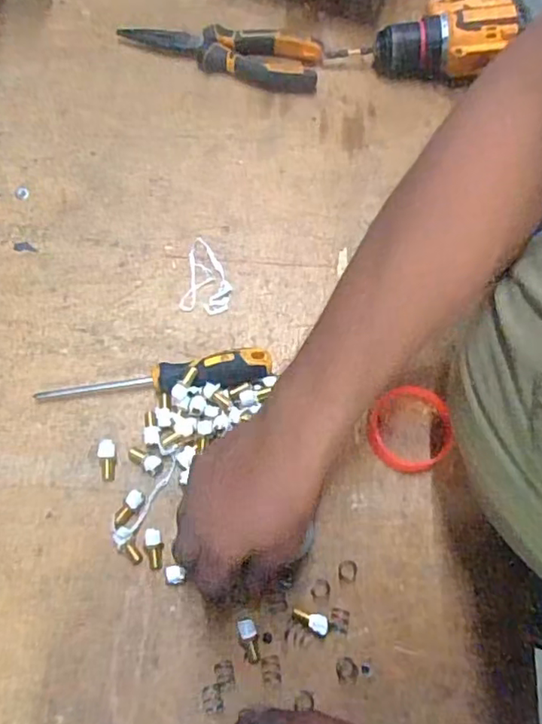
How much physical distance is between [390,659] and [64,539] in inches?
10.43

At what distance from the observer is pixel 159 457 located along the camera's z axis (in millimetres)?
463

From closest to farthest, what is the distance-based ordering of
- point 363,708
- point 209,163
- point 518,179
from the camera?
point 518,179, point 363,708, point 209,163

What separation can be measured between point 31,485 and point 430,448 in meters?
0.324

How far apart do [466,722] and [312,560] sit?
0.514ft

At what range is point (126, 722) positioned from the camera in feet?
1.357

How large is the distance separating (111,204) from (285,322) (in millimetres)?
199

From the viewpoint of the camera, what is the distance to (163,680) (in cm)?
42.4

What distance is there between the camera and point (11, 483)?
461mm

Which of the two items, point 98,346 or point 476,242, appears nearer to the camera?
point 476,242

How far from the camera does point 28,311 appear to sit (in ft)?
1.654

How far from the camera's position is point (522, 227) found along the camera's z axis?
0.319 meters

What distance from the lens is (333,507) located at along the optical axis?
463 mm

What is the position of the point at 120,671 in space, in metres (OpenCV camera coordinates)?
(-0.110, 0.227, 0.424)

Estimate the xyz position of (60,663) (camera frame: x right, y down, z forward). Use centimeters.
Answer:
(-15.4, 22.0, 42.2)

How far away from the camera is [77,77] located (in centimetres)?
57.6

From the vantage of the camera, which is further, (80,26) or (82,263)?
(80,26)

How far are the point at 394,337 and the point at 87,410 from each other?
27.2 cm

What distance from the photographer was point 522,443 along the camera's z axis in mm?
302

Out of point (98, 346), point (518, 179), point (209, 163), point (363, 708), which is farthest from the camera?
point (209, 163)

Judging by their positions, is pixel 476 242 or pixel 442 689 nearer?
pixel 476 242

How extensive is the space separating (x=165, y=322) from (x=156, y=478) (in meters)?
0.135

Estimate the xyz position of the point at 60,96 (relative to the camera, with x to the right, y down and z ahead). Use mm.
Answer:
(-210, -265, 569)
